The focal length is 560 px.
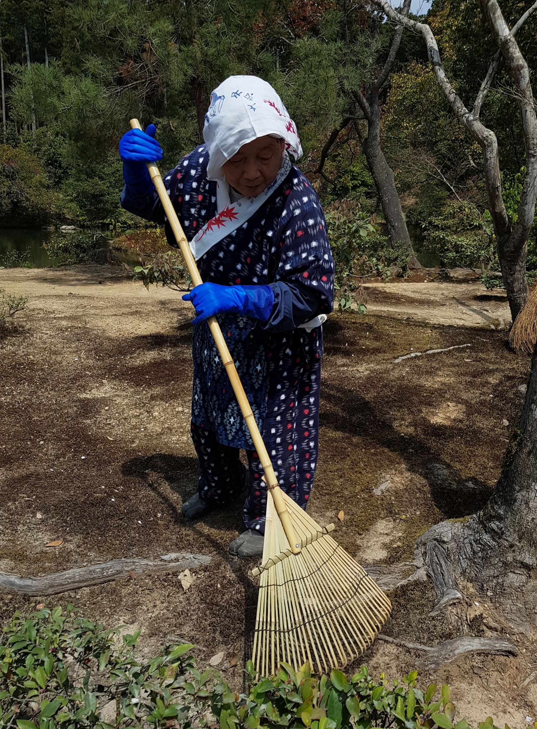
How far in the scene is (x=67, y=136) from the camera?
313 inches

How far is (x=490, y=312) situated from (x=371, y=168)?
4959 mm

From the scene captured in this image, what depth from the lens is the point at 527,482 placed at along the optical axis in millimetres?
1850

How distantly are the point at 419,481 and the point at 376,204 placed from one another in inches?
543

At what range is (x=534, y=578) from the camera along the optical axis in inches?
72.7

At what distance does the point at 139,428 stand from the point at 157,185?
181 centimetres

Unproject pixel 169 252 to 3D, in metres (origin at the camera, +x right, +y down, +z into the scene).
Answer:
(-0.94, -1.06, 5.36)

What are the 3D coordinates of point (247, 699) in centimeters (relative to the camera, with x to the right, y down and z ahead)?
(-5, 74, 124)

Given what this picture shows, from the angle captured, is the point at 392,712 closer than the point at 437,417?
Yes

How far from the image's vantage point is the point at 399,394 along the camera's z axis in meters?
3.94

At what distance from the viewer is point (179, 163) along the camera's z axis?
2.13 m

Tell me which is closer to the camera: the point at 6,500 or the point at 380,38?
the point at 6,500

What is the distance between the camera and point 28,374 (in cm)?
413

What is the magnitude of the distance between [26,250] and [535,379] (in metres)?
16.0

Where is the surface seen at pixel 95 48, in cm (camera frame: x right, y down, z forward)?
(-238, -433, 776)

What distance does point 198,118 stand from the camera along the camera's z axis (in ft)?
25.4

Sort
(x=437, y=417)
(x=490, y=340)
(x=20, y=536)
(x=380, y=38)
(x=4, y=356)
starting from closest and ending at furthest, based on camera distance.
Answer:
(x=20, y=536), (x=437, y=417), (x=4, y=356), (x=490, y=340), (x=380, y=38)

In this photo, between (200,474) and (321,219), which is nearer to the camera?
(321,219)

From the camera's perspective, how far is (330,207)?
714cm

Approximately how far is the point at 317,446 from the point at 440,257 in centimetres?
927

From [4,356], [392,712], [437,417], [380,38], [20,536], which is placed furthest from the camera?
[380,38]

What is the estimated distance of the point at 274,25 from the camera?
8213 mm

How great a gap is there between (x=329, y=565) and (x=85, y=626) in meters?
0.78
